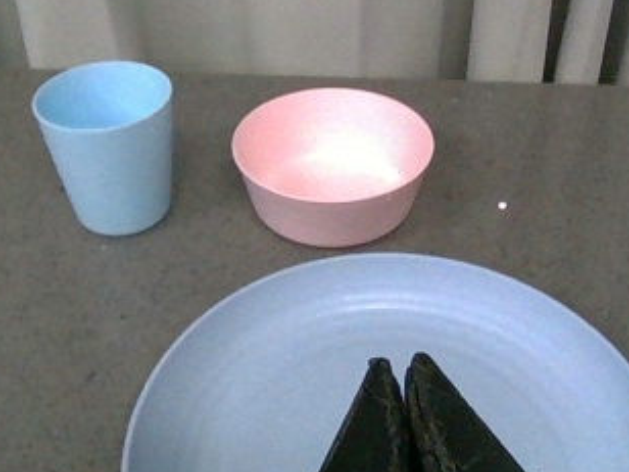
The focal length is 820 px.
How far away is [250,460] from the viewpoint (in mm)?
359

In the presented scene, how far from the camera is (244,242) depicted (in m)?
0.493

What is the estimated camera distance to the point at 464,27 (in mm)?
630

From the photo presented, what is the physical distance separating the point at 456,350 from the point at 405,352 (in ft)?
0.084

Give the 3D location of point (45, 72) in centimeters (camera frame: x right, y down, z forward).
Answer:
(-22.4, -13.6, 67.5)

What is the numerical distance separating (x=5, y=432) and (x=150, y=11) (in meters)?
0.382

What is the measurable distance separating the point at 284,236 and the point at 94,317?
4.63 inches

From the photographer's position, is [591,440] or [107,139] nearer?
[591,440]

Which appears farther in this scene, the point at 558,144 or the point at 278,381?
the point at 558,144

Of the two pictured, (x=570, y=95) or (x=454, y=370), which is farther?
(x=570, y=95)

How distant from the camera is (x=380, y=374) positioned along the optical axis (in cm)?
9.3

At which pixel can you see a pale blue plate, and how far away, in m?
[272,413], 0.378 m

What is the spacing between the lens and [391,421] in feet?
0.281

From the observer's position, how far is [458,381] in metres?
0.394

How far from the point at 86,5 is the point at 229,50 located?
0.117m

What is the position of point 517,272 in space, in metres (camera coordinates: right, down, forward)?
(0.116, 0.021, 0.465)

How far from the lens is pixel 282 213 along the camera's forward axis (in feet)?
1.535

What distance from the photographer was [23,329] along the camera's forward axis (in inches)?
17.19
